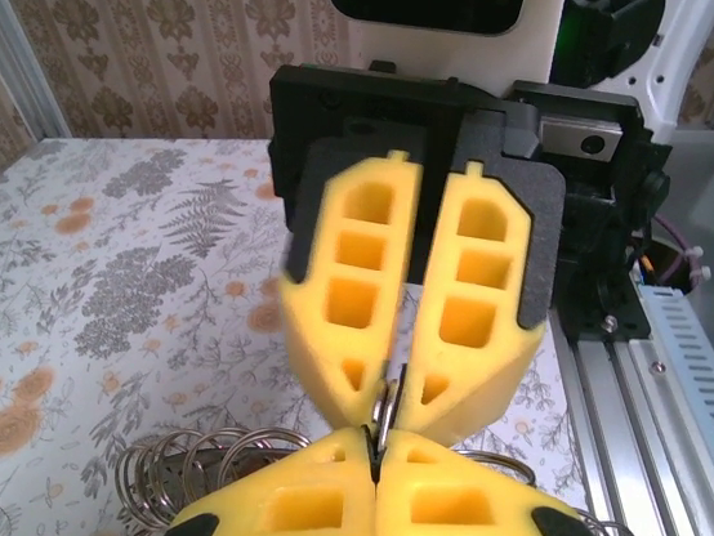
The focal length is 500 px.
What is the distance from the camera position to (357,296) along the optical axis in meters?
0.106

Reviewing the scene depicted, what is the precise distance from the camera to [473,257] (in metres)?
0.106

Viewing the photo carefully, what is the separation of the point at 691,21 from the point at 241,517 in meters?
0.420

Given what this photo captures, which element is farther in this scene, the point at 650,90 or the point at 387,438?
the point at 650,90

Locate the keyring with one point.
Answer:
[388,406]

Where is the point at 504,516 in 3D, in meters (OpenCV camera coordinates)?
(0.019, 0.031, 0.062)

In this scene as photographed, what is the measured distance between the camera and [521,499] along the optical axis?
0.212 ft

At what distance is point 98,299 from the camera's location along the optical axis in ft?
1.639

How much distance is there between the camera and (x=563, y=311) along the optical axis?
1.450 feet

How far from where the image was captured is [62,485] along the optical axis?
35.6cm

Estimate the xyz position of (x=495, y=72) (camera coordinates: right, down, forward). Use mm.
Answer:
(37, -52, 134)

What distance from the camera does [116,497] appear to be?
13.64 inches

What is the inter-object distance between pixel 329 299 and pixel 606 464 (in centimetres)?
32.7

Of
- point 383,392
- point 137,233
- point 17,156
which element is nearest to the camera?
point 383,392

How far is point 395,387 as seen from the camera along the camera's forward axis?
0.100 m

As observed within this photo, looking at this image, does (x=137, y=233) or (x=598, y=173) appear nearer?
(x=598, y=173)

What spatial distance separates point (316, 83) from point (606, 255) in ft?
1.313

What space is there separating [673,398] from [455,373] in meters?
0.370
